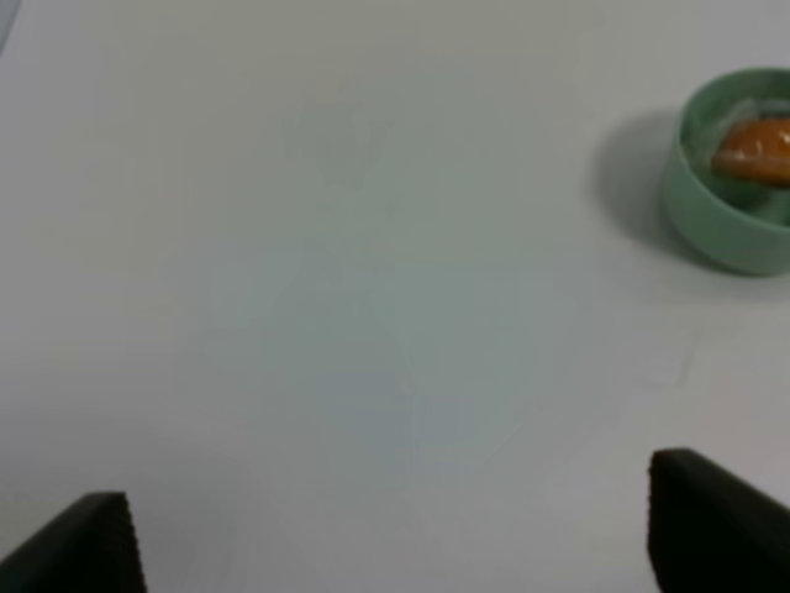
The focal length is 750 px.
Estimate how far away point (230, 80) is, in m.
0.509
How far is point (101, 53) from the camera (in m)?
0.525
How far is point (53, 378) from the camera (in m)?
0.393
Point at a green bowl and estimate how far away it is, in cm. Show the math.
Pixel: (721, 215)
Opposite edges: (725, 74), (725, 267)
Span in the image = 267 - 74 = 193 px
True span: about 10.6 cm
Distance from the camera = focal length * true span / span in the image = 750 * 10.6 / 193 = 41.2 cm
